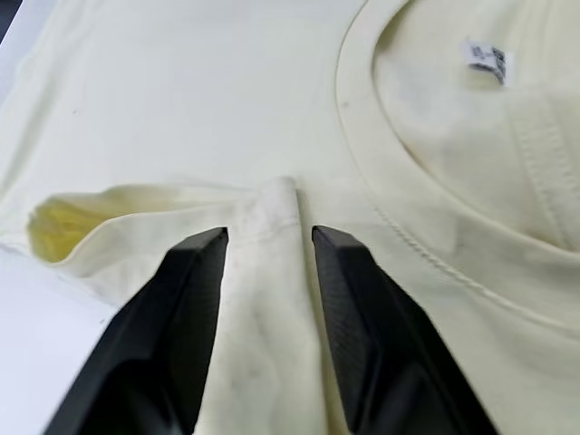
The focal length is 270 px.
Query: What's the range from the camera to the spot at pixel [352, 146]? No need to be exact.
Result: 12 centimetres
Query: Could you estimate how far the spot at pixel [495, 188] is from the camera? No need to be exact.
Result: 9 centimetres
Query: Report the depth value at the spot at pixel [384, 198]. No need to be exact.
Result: 11 centimetres
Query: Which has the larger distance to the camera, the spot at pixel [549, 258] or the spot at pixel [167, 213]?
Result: the spot at pixel [167, 213]
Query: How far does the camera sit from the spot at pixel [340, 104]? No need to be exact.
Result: 13 centimetres
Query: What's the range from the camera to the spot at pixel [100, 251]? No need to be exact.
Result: 14 centimetres
